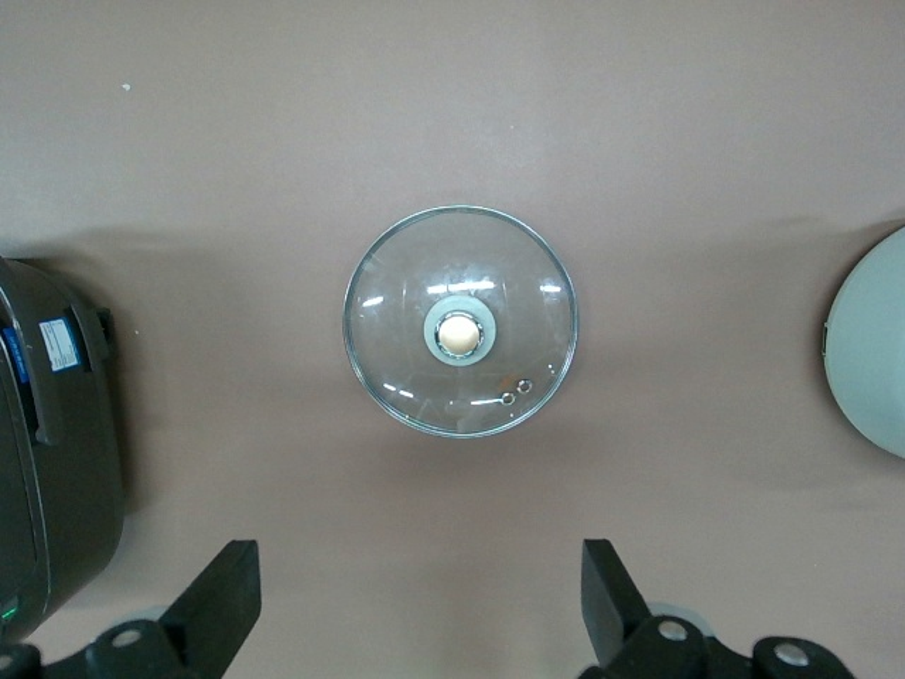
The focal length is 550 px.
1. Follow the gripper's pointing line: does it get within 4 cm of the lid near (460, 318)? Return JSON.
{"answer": false}
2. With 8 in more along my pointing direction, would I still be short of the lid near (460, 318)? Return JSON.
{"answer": true}
